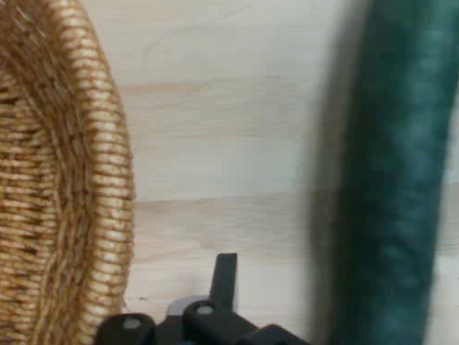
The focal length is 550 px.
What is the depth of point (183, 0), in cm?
22.7
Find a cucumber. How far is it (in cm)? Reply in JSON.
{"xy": [404, 133], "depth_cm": 18.8}
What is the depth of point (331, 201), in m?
0.22
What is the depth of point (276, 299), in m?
0.22
